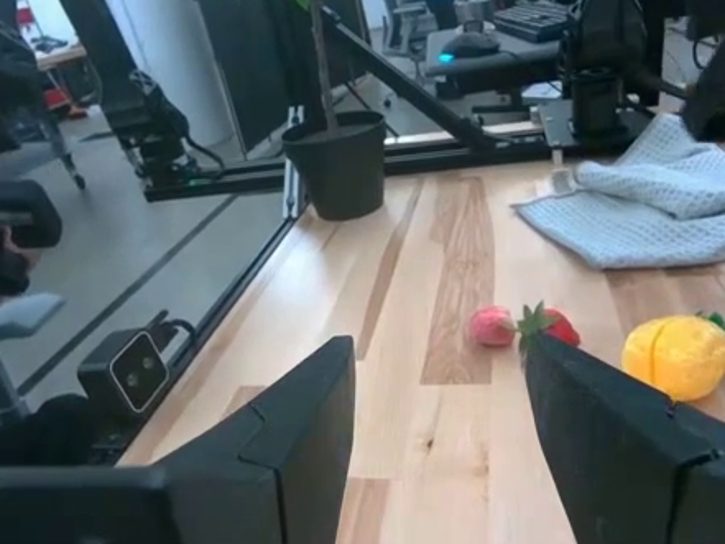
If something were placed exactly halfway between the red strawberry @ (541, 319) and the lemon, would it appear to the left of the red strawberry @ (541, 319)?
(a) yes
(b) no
b
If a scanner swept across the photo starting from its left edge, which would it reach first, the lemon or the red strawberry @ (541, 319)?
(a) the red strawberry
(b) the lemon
a
